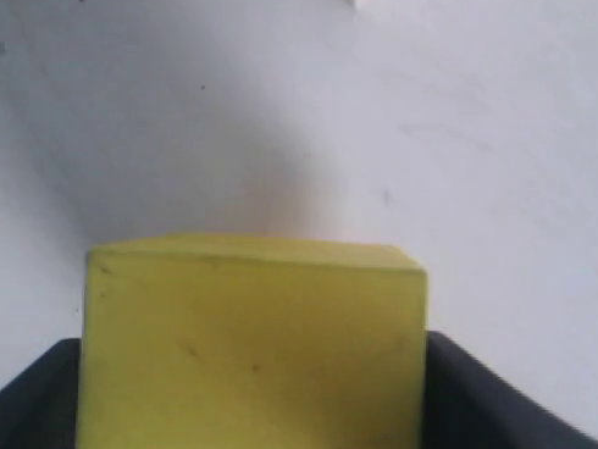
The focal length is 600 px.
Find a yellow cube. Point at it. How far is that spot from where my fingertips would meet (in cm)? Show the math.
Where the fingertips would meet: pixel (249, 382), depth ≈ 12.0 cm
Yellow cube: pixel (253, 365), depth ≈ 9.2 cm
Forward = object depth - fingertip depth = 9.2 - 12.0 = -2.8 cm
Right of the fingertips ≈ 0.0 cm
Down from the fingertips ≈ -1.0 cm
Straight-line distance = sqrt(forward^2 + right^2 + down^2) = sqrt((-2.8)^2 + 0.0^2 + (-1.0)^2) = 3.0 cm
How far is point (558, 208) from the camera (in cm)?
16.5
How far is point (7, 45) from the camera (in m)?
0.19
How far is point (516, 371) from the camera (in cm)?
17.3
